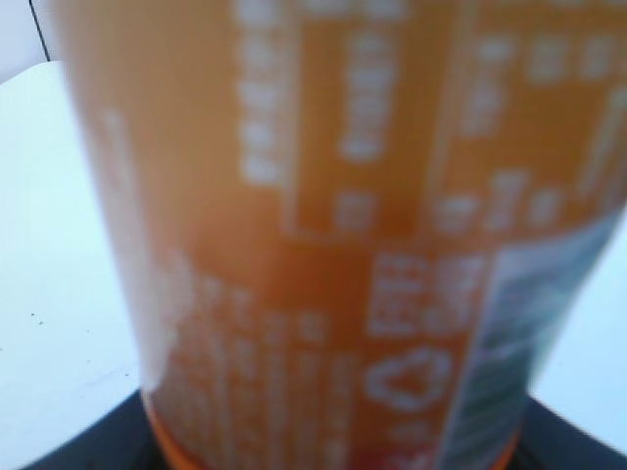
Please tell me the depth of point (104, 367) as seen from the camera. In millimeters, please. Digits only. 197
Depth order question: does point (6, 189) come after point (23, 342) going away from the camera? yes
Depth to point (8, 96), please. In millimeters, please. Digits only. 500
How far is point (109, 324) from where the picture was taken? In millimeters, please. Digits only. 217
How far back from the lens is point (84, 209)? In millimeters, please. Digits only. 304
